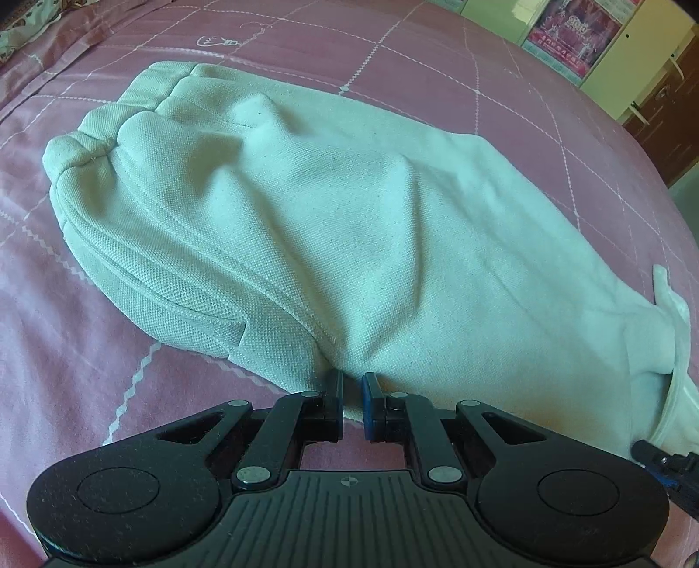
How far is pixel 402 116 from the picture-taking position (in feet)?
0.857

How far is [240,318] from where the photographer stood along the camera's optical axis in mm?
136

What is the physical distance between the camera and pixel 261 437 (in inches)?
2.94

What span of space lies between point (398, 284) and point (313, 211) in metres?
0.065

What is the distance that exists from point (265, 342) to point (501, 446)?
0.103 m

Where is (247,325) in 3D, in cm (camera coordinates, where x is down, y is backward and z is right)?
(1.0, -13.6, -4.4)

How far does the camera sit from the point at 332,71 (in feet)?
0.962

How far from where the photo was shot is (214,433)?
73 millimetres

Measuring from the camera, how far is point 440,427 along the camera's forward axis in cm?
8.0

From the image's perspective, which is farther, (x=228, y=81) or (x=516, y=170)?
(x=516, y=170)

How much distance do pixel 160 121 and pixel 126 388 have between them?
0.154m

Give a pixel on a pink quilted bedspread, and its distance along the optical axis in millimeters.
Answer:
[109,349], 126 millimeters

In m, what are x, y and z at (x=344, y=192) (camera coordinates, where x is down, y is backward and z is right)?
(-0.068, -0.194, -0.003)

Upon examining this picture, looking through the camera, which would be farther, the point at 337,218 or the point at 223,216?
the point at 337,218

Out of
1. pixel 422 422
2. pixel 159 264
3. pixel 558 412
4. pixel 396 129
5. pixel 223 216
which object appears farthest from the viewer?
pixel 396 129

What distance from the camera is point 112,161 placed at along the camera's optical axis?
14.1 cm

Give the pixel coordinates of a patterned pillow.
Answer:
(26, 26)

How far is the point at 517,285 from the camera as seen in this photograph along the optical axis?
0.211m

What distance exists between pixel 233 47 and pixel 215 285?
338 mm
